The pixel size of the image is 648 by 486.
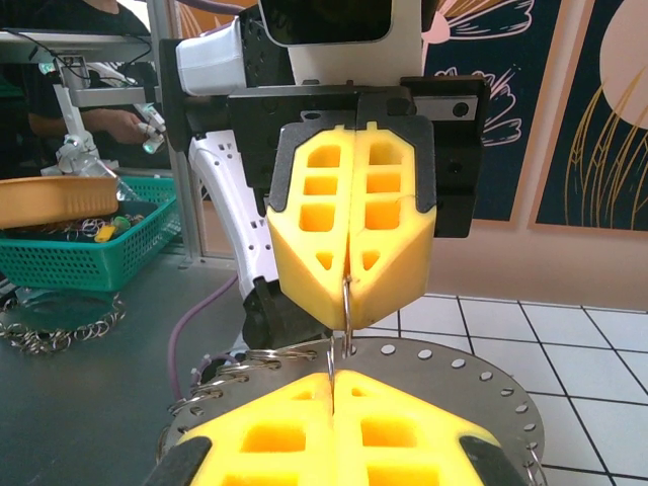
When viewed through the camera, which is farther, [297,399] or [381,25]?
[381,25]

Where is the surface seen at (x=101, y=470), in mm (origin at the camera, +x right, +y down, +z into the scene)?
(-221, 222, 393)

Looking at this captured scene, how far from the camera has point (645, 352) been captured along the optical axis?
55.4 centimetres

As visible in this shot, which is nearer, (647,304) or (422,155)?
(422,155)

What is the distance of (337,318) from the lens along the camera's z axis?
11.0cm

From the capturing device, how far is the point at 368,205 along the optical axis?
120mm

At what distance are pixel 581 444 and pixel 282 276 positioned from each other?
0.459m

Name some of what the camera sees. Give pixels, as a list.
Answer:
- wire [346,306]

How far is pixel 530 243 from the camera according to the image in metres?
0.696

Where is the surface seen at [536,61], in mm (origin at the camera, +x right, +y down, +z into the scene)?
(311, -273, 581)

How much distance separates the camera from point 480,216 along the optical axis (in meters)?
0.691

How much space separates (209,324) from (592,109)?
66.3 cm

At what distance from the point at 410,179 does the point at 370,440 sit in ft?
0.256

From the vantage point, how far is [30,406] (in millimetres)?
460

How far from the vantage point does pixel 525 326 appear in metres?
0.605

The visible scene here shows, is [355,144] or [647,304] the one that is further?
[647,304]

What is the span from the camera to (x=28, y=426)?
43.5 centimetres

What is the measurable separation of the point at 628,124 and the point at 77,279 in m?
0.899
